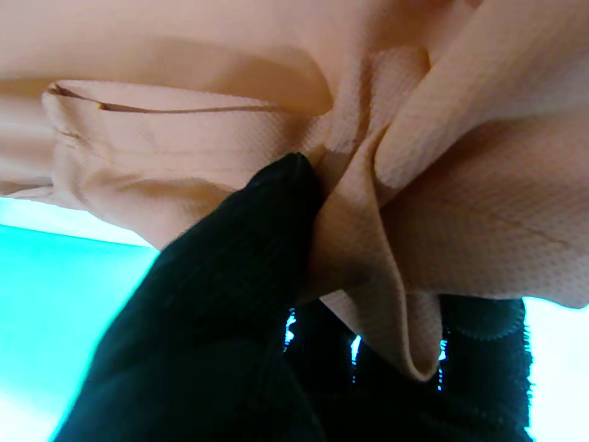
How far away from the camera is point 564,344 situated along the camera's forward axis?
302 mm

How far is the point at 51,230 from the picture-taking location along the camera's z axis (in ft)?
1.672

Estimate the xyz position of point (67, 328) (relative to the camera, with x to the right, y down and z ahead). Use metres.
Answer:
(-0.306, 0.144, 0.447)

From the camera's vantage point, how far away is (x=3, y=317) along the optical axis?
46.0cm

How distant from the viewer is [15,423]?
0.404 meters

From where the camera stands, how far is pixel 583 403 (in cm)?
28.5

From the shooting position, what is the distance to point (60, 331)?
1.464 feet

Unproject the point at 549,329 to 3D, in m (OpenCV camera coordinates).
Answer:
(0.238, 0.102, 0.308)

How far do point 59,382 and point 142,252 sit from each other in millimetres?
189

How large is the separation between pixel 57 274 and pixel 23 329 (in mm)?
81

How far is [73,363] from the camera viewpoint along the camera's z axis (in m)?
0.427

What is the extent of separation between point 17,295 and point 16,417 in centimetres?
16.1

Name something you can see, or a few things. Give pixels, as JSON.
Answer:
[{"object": "cloth", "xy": [451, 185]}]

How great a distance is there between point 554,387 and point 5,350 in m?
0.637

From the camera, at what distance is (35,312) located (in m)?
0.459
